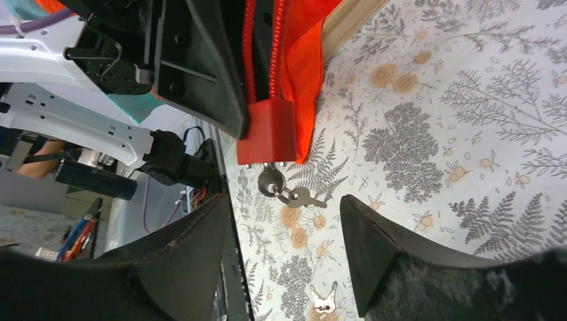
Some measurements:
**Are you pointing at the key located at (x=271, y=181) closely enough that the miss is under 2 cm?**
yes

